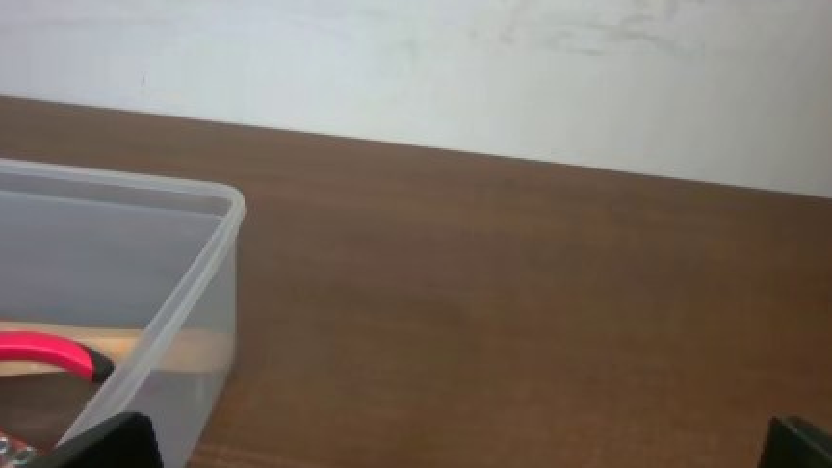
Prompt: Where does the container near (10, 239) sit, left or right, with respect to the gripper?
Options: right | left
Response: left

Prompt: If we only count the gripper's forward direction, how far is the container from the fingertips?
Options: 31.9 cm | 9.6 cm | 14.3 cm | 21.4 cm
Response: 21.4 cm

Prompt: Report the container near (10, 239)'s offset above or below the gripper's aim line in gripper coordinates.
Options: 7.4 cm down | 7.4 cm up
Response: 7.4 cm down

